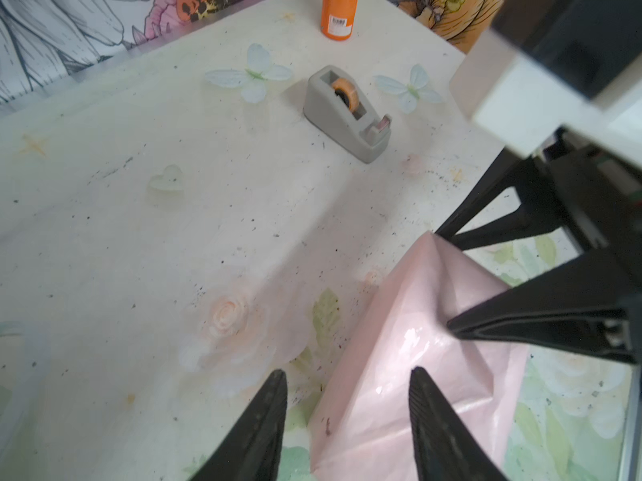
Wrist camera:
Is the paper near (x=395, y=375) a place that the grey tape dispenser near (x=347, y=113) reaches by moving closer to the camera or farther from the camera? closer
State whether the paper near (x=395, y=375) appears to the left or right of the gripper in the photo. right
Is the paper near (x=395, y=375) down or up from the grey tape dispenser near (x=347, y=113), going by the image? down
